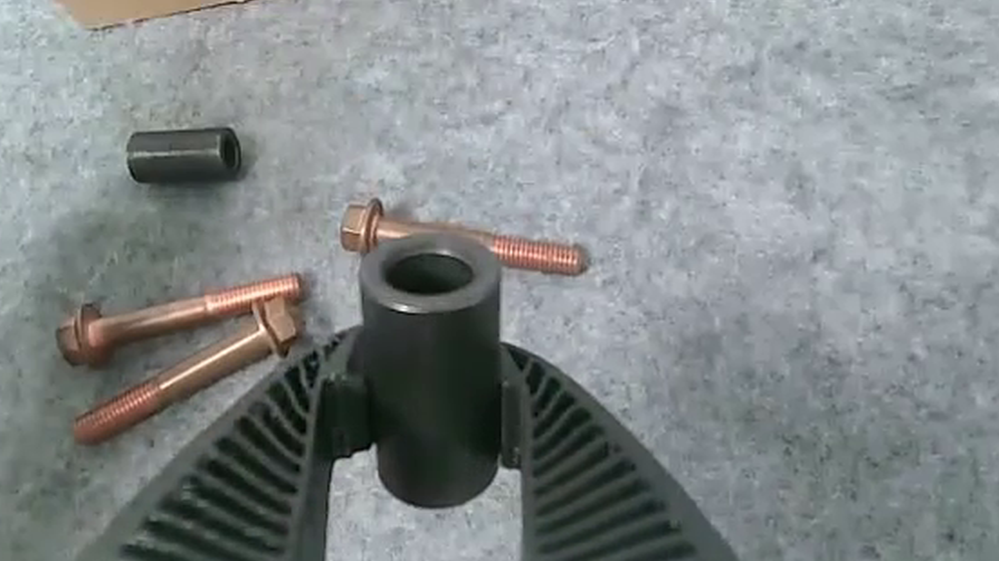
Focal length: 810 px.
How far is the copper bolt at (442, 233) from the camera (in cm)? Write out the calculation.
Actual size: about 7.5 cm
Edges: (343, 223), (582, 249)
Size in pixels = sqrt((582 - 343)^2 + (249 - 223)^2) = 240 px
Distance = focal length * actual size / size in pixels = 810 * 7.5 / 240 = 25.3 cm
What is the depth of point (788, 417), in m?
0.228
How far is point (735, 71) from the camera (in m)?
0.281
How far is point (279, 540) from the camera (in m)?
0.088
